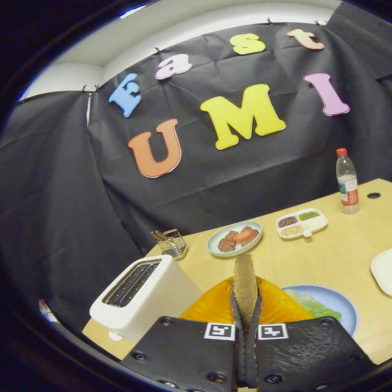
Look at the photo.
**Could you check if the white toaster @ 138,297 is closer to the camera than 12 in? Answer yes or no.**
yes

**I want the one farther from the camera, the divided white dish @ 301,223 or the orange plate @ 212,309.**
the divided white dish

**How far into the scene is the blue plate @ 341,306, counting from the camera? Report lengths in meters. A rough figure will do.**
0.14 m

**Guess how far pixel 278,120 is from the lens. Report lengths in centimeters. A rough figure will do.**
72 cm

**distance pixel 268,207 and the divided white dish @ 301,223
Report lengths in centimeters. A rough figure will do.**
36 cm

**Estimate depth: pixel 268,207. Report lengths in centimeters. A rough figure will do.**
83 cm

